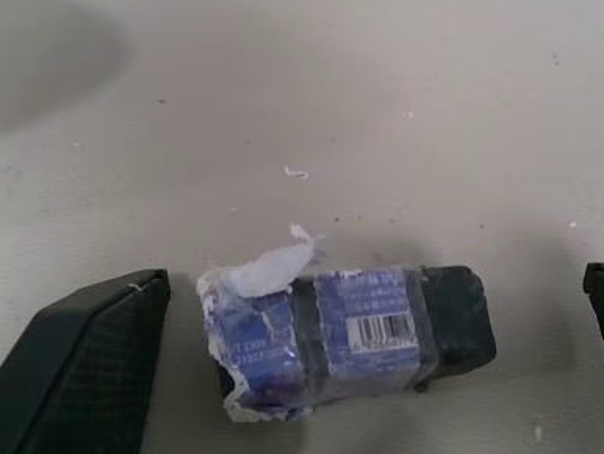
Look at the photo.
Input: What's the z-distance of the torn blue-and-white label at pixel [346, 334] from the camera in millimetres? Reply in plain English.
Output: The camera is 87 millimeters from the torn blue-and-white label at pixel [346, 334].
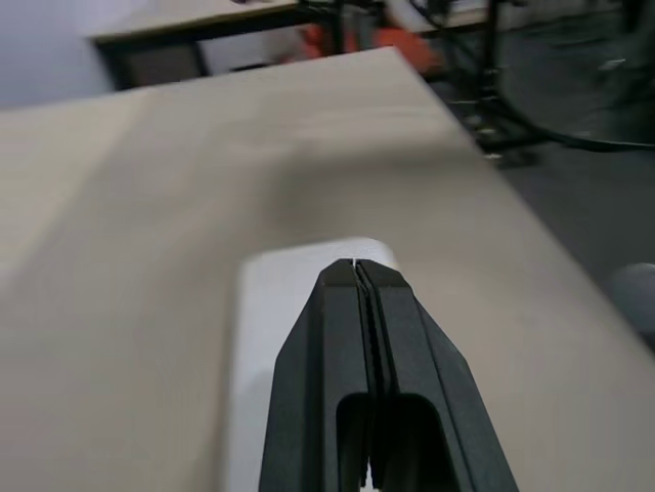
Input: What's the z-distance of point [235, 391] from the camera in millimetres? Reply in plain English.
Output: The camera is 177 millimeters from point [235, 391].
